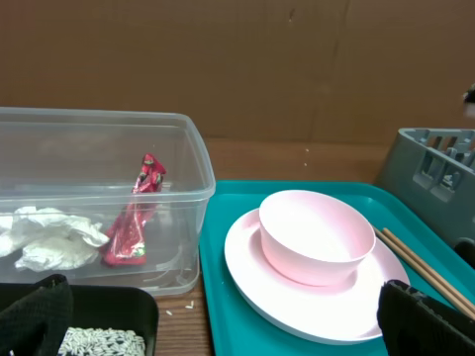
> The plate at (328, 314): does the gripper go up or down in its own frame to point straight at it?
down
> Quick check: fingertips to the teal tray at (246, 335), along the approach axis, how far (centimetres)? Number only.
11.2
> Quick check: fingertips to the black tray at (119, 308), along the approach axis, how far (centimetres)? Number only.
10.7
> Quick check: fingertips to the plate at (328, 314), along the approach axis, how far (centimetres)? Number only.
13.4
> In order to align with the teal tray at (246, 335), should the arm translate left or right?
right
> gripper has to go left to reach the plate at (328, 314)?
nope
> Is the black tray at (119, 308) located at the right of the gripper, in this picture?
nope
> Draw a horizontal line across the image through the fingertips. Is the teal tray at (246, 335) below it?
yep
